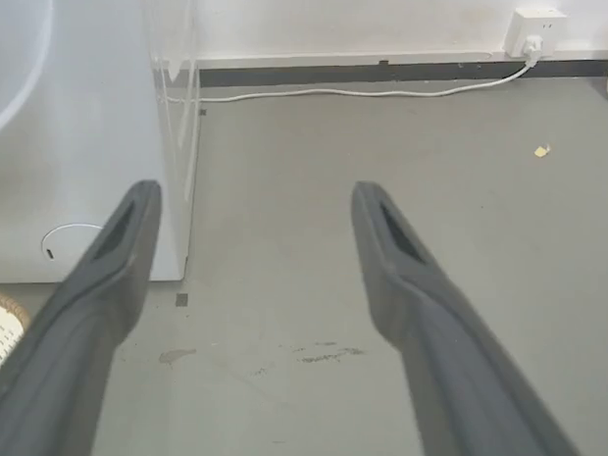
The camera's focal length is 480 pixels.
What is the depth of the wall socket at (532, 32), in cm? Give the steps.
Actual size ≈ 11.5 cm
Opposite edges: (507, 32), (564, 32)
Size in pixels = 564 − 507 = 57 px
Depth = focal length × actual size / size in pixels = 480 × 11.5 / 57 = 96.8 cm
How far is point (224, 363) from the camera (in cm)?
58.6
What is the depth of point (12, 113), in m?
0.462
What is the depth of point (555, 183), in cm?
80.9
